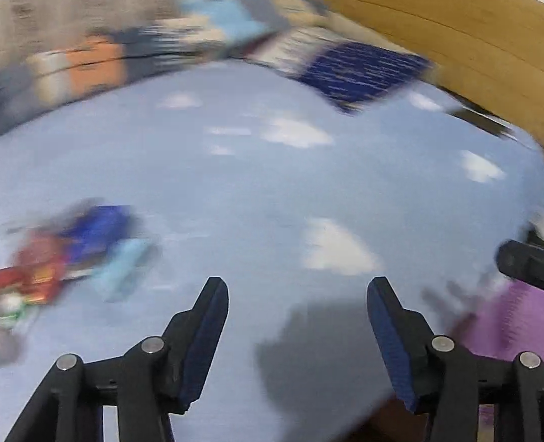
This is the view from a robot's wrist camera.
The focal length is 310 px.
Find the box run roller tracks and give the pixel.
Not visible
